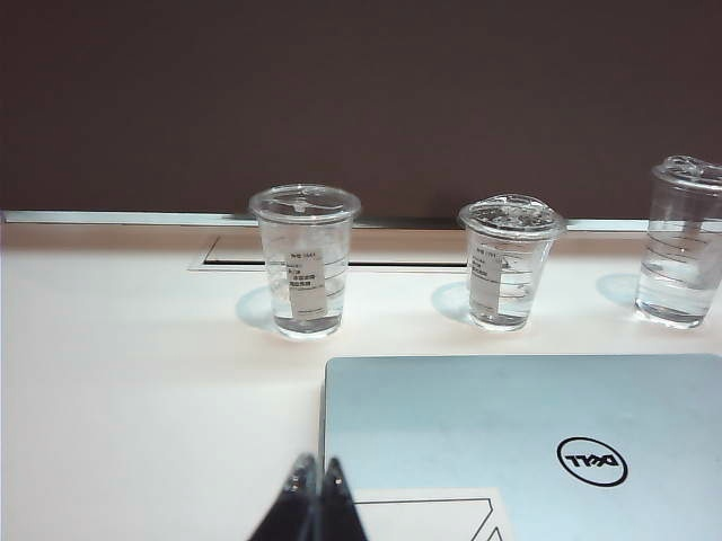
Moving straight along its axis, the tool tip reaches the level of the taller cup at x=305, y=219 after 32 cm.
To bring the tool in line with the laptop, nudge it right.
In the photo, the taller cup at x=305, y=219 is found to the left of the gripper.
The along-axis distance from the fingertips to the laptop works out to 17 cm.
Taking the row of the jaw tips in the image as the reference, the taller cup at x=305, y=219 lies above it.
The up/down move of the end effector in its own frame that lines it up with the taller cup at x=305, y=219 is 8 cm down.
